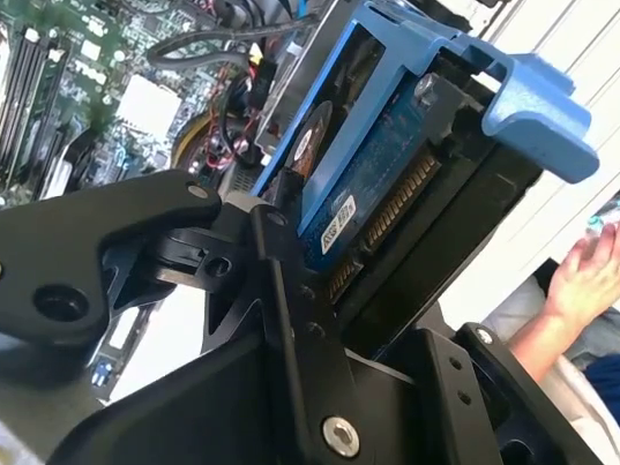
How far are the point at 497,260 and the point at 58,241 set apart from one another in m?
0.514

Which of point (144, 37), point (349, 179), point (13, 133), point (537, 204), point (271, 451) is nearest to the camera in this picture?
point (271, 451)

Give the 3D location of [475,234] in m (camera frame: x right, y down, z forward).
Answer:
(0.034, 0.000, 0.095)

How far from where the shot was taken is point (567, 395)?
67.6 centimetres

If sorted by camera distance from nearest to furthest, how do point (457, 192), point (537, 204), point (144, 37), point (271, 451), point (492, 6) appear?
1. point (271, 451)
2. point (457, 192)
3. point (492, 6)
4. point (144, 37)
5. point (537, 204)

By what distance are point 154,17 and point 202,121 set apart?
10.0cm

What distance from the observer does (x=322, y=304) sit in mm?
91

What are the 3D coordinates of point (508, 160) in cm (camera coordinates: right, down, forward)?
(3.8, -1.4, 8.8)

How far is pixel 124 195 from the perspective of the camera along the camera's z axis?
93 mm

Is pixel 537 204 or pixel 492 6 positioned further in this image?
pixel 537 204

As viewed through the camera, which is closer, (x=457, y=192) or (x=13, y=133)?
(x=457, y=192)

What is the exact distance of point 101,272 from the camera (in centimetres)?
7.5

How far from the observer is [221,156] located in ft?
1.228

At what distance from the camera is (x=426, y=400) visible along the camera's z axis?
0.294 feet

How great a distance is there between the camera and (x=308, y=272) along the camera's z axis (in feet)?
0.326

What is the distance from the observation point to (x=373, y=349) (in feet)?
0.365

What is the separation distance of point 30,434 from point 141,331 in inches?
16.54

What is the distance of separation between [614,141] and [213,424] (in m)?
0.503

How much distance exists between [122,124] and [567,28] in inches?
15.68

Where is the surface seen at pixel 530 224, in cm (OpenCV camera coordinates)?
(24.0, -0.9, 49.4)

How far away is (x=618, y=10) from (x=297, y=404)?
0.456 metres

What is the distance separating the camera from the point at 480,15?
0.233 metres
